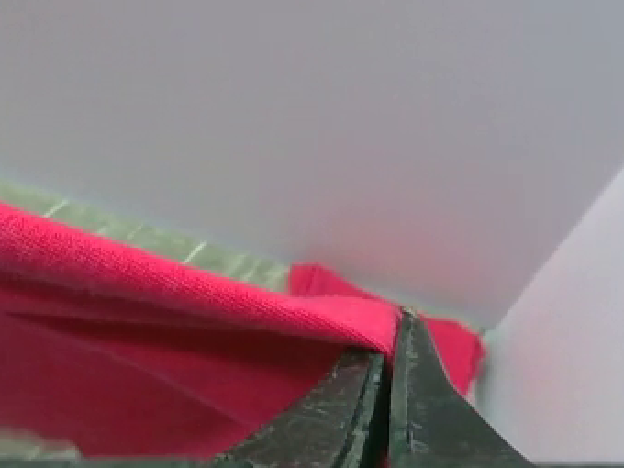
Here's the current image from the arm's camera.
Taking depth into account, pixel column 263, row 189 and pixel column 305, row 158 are 66 mm apart.
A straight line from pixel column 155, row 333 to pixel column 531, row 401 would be 614 mm long.
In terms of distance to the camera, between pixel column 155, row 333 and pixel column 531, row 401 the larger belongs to pixel column 531, row 401.
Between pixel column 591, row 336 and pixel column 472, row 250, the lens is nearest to pixel column 591, row 336.
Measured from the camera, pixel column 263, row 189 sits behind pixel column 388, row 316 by 616 mm.
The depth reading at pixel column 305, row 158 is 719 mm.
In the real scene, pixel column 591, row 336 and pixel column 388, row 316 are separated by 529 mm, point to point.
